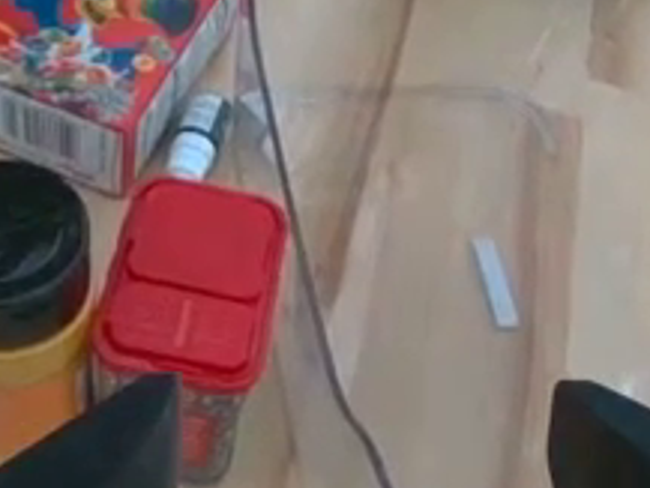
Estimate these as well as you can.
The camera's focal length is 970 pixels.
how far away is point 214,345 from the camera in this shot Maybe 0.264 meters.
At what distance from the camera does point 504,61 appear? 0.473 meters.
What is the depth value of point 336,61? That's 0.451 meters.
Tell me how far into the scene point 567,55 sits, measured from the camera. 0.485 meters, roughly.
